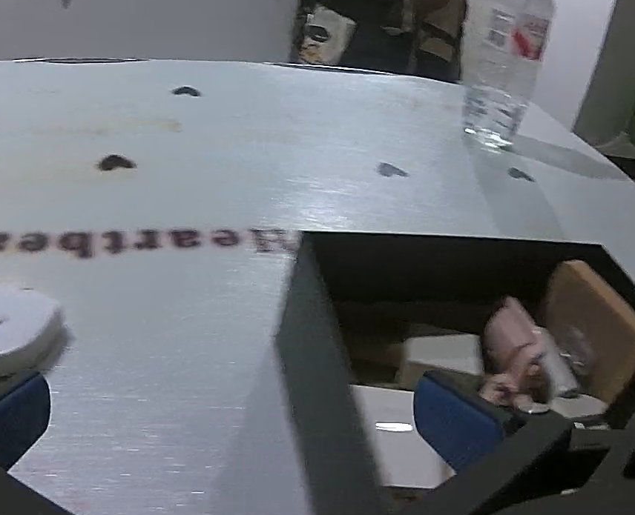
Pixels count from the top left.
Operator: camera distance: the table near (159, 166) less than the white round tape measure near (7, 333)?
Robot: nope
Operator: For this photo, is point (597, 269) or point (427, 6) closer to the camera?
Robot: Pretty sure it's point (597, 269).
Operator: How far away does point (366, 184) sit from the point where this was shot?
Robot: 0.445 m.
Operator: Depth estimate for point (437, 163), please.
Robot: 0.513 m.
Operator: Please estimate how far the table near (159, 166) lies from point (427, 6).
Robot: approx 1.135 m
